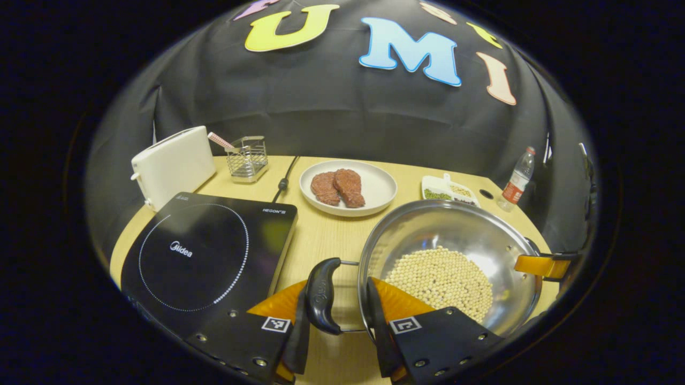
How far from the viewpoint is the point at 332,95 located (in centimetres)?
46.2

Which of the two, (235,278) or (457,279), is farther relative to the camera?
(457,279)

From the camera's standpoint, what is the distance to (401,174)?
49.3 centimetres

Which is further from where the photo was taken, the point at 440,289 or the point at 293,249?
the point at 293,249

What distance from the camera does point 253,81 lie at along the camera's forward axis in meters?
0.40

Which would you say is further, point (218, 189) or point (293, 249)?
point (218, 189)

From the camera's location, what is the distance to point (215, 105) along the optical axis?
0.43 meters

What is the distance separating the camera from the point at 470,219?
0.745ft

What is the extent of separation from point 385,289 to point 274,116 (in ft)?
2.01

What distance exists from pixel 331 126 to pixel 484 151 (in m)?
0.66

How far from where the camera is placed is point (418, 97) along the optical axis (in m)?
0.45

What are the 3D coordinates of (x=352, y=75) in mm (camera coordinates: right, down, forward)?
(33, -432, 412)

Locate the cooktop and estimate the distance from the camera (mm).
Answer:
(203, 257), 146 mm

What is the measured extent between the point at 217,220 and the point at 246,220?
0.05 m

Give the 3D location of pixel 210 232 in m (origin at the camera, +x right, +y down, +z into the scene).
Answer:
(-0.185, 0.058, 0.181)

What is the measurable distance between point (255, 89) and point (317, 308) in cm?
66.5

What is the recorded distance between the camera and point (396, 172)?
49.8cm

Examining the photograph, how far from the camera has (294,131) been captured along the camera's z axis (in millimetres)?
542
